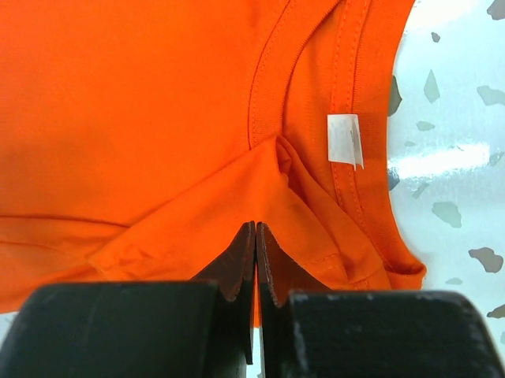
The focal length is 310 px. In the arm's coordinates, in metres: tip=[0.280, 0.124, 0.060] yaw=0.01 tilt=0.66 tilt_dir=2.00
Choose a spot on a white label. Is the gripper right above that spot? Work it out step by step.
White label: at (344, 138)
Where the gripper would land: (272, 210)
Gap right in the picture ≈ 0.036 m
Gap up in the picture ≈ 0.042 m
Picture right, in the arm's axes = (cos(yaw), sin(yaw)) = (cos(0.01), sin(0.01)) = (1.000, 0.010)
Picture up, in the arm's axes = (-sin(yaw), cos(yaw)) = (-0.010, 1.000)
Move = gap right × picture right + gap up × picture up = 0.036 × (1.000, 0.010) + 0.042 × (-0.010, 1.000) = (0.036, 0.042) m
Goal = tip + move = (0.280, 0.124) + (0.036, 0.042) = (0.316, 0.166) m
Distance to move = √(0.036² + 0.042²) = 0.055 m
Lined up (within 0.02 m)? 0.055 ≥ 0.02, so no
